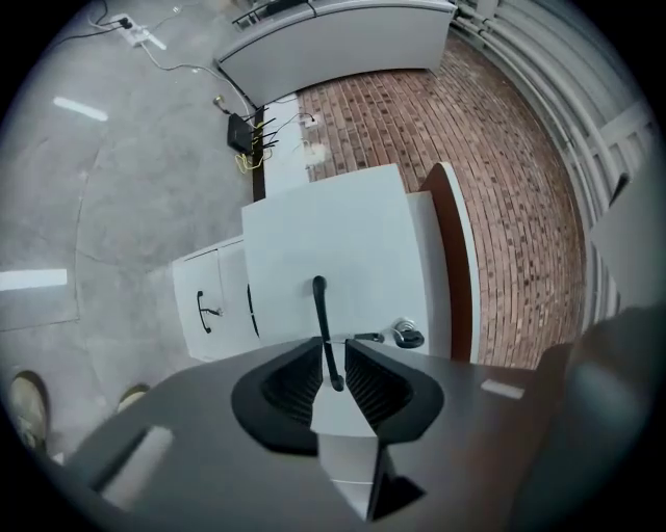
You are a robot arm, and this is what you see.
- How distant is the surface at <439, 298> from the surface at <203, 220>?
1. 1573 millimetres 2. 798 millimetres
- 2
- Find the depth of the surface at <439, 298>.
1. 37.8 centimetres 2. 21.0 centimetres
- 2
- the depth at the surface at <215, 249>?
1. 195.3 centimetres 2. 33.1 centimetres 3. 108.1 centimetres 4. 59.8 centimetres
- 2
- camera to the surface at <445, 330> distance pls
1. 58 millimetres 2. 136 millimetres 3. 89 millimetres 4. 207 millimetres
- 4
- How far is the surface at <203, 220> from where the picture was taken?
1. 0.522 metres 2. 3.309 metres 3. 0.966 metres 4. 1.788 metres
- 1
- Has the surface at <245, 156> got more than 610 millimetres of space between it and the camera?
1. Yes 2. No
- 1
